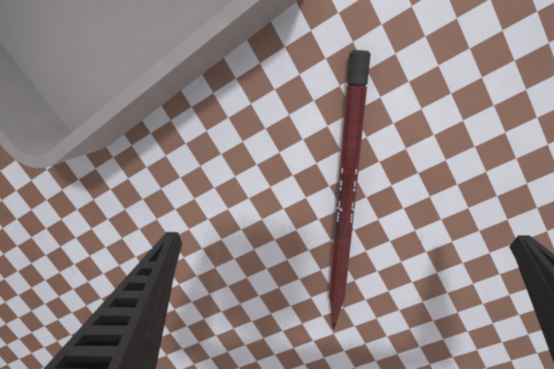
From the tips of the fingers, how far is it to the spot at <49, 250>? It measures 6.4 inches.
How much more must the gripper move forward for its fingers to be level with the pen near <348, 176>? Estimated 1.6 inches.
